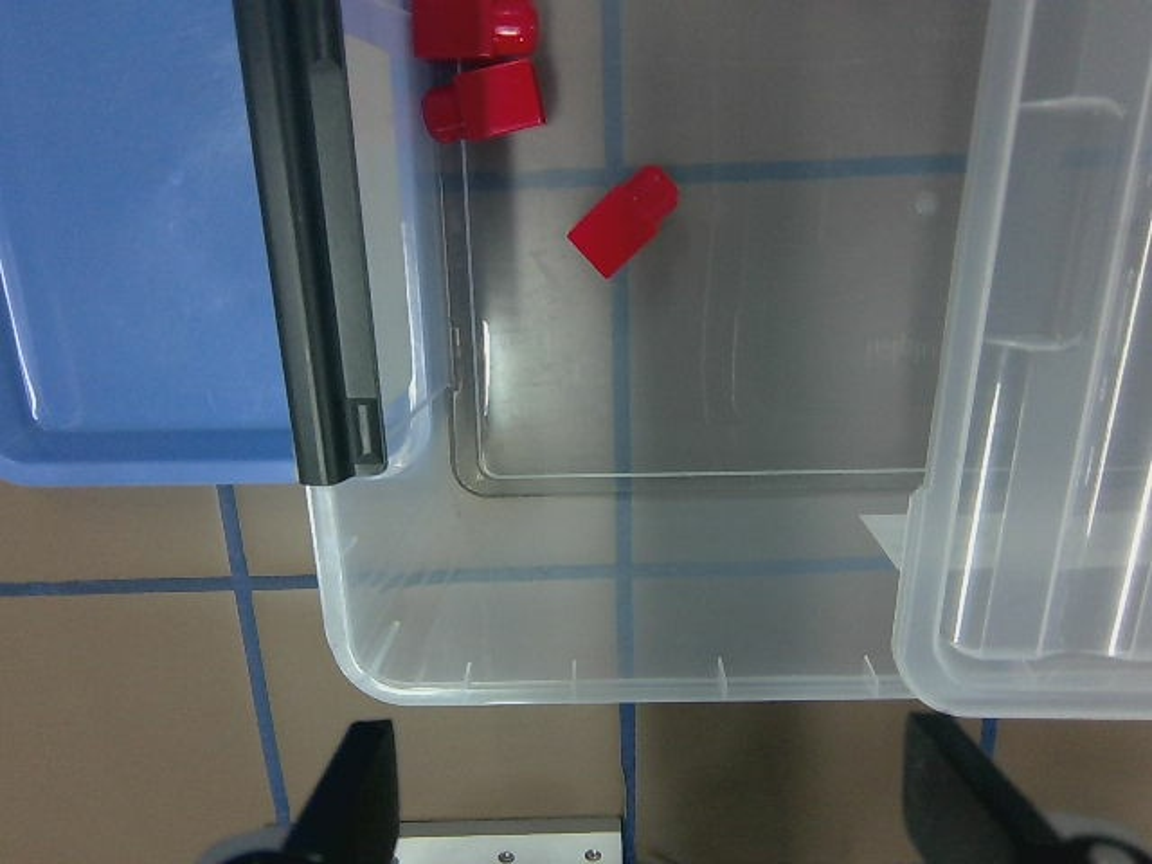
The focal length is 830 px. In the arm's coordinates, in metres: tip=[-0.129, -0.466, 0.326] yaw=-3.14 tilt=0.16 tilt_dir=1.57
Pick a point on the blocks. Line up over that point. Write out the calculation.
Blocks: pixel (625, 218)
Spot straight below the gripper: (605, 380)
Error right in the picture ≈ 0.010 m
Error up in the picture ≈ 0.090 m
Picture right, in the arm's axes = (cos(yaw), sin(yaw)) = (cos(-3.14), sin(-3.14)) = (-1.000, -0.002)
Picture up, in the arm's axes = (-sin(yaw), cos(yaw)) = (0.002, -1.000)
Move = error right * picture right + error up * picture up = 0.010 * (-1.000, -0.002) + 0.090 * (0.002, -1.000) = (-0.010, -0.090) m
Target = tip + move = (-0.129, -0.466) + (-0.010, -0.090) = (-0.139, -0.556) m
Distance to move = sqrt((-0.010)^2 + (-0.090)^2) = 0.091 m
Already lined up (within 0.02 m)? 0.091 >= 0.02, so no
